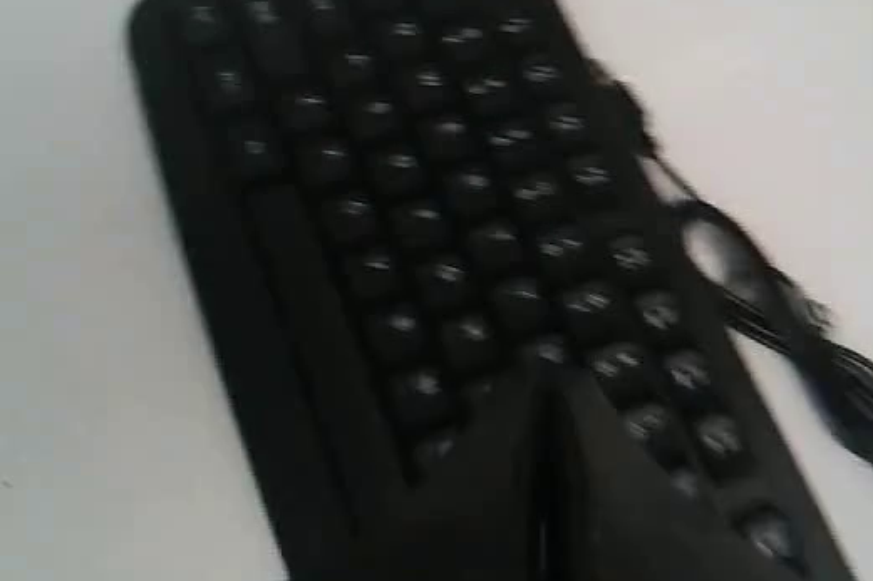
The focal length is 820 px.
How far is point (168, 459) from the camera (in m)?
0.241
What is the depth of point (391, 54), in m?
0.268
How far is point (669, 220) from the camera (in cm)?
26.2
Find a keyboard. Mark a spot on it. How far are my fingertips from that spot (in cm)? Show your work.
Where the fingertips would meet: pixel (545, 473), depth: about 12.0 cm
Keyboard: pixel (419, 211), depth: about 25.2 cm
Forward = object depth - fingertip depth = 25.2 - 12.0 = 13.2 cm
Right of the fingertips: about -3.7 cm
Down from the fingertips: about -4.3 cm
Straight-line distance = sqrt(forward^2 + right^2 + down^2) = sqrt(13.2^2 + (-3.7)^2 + (-4.3)^2) = 14.4 cm
